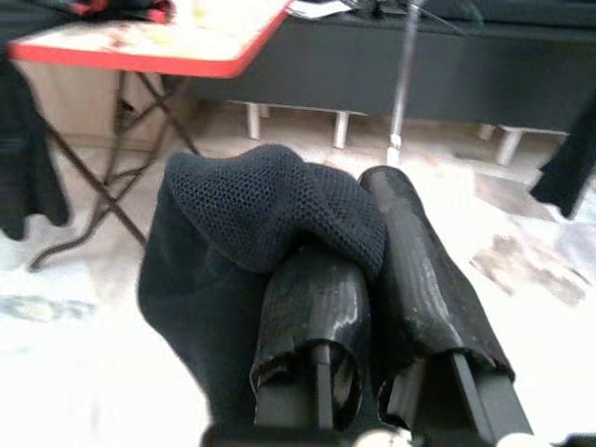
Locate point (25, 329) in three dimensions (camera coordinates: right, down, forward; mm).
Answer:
(-687, 279, 945)

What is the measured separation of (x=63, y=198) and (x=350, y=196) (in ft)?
2.137

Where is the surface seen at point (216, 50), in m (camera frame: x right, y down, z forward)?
(-0.094, -0.194, 0.434)

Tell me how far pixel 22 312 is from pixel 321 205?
119.8 cm

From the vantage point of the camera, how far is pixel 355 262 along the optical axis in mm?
61

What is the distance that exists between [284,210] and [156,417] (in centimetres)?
89.8

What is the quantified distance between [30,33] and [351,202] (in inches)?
21.98

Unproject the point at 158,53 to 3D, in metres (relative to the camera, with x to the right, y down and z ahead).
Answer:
(-0.154, -0.183, 0.416)

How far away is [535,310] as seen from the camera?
103.3 centimetres

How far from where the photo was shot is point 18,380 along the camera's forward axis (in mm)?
848

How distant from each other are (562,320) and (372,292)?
3.966ft

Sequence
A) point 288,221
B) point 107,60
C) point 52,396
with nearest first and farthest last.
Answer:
point 288,221, point 107,60, point 52,396

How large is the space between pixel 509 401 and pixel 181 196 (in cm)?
7.1

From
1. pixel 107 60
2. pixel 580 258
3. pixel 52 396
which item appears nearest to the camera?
pixel 107 60

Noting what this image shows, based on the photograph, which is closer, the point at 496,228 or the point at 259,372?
the point at 259,372

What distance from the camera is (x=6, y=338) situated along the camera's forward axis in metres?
0.923

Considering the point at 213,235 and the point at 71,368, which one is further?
the point at 71,368

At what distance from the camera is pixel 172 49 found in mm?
429

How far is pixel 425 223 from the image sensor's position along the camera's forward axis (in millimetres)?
71

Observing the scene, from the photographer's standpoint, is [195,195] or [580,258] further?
[580,258]

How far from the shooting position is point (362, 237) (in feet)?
0.206

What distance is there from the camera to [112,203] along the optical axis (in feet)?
2.774

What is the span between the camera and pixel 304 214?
6.2 cm
